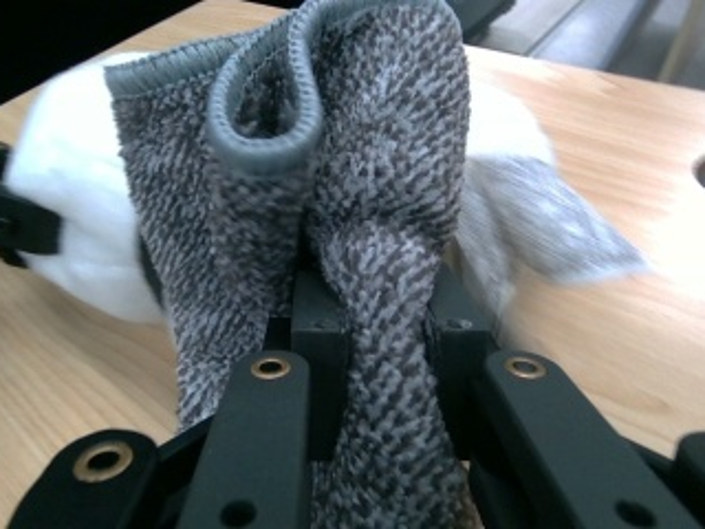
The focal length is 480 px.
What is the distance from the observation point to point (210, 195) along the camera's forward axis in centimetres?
8.4

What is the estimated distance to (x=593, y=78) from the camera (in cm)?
36.0

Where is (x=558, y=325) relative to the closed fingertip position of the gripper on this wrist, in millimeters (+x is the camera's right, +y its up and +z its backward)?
(91, -21, -112)

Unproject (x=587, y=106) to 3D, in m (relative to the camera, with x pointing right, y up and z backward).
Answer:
(0.162, 0.109, -0.337)

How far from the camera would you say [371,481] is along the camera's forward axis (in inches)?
2.90

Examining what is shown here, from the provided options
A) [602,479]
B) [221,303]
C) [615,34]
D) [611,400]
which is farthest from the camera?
[615,34]

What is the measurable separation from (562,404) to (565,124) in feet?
1.005

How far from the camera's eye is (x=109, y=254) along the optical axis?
0.589 ft

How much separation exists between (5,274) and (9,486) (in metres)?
0.141

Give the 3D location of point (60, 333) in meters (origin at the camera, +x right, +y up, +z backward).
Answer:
(-0.157, -0.037, -0.248)

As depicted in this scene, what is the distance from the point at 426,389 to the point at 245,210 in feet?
0.136

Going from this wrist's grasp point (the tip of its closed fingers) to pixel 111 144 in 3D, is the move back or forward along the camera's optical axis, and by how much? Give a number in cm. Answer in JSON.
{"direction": "forward", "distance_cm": 5.7}

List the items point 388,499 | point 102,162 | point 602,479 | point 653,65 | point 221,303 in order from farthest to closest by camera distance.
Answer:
point 653,65 > point 102,162 > point 221,303 > point 388,499 > point 602,479

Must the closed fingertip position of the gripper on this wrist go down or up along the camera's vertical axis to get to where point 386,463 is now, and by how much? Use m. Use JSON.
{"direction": "down", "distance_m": 0.024}

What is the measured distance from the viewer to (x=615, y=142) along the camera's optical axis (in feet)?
1.015

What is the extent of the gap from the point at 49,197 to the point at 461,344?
170mm

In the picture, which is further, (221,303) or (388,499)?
(221,303)

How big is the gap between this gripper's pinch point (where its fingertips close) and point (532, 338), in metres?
0.137

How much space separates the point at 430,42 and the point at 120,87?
0.190 ft

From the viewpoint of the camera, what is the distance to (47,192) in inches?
6.90

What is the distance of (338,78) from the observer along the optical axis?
84 mm

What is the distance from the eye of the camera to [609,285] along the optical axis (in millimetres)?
238

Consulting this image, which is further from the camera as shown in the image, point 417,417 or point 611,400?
point 611,400

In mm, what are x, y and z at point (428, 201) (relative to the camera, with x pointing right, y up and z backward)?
(13, 11, -83)

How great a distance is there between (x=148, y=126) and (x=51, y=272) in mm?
142

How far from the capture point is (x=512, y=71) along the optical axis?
378 millimetres

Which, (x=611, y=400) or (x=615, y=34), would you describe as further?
(x=615, y=34)
